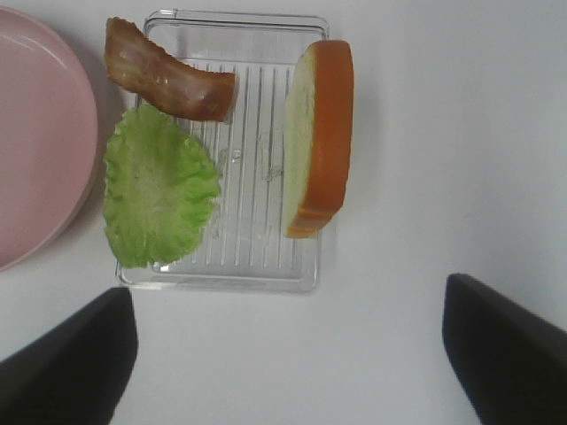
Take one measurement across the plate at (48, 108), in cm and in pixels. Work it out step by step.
Physical size ≈ 16.0 cm
Endpoints: (48, 28), (48, 242)
Size in the image = 242 - 28 = 214 px
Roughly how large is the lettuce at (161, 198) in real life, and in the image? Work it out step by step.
Physical size ≈ 11.0 cm
Endpoints: (161, 112), (161, 261)
Size in the image = 261 - 112 = 149 px
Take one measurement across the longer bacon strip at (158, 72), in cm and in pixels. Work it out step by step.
Physical size ≈ 10.0 cm
Endpoints: (105, 46), (229, 108)
Size in the image = sqrt((229 - 105)^2 + (108 - 46)^2) = 139 px
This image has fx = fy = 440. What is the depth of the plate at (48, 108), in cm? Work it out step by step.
Distance from the camera = focal length * physical size / size in the image = 440 * 16.0 / 214 = 32.9 cm
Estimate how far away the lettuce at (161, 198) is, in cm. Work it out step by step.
Distance from the camera = focal length * physical size / size in the image = 440 * 11.0 / 149 = 32.5 cm
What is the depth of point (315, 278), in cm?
33.7
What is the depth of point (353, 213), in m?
0.345
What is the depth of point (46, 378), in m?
0.078
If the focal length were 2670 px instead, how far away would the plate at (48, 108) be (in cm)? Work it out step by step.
Distance from the camera = focal length * physical size / size in the image = 2670 * 16.0 / 214 = 199.6 cm
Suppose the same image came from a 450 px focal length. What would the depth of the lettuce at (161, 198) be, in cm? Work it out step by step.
Distance from the camera = focal length * physical size / size in the image = 450 * 11.0 / 149 = 33.2 cm
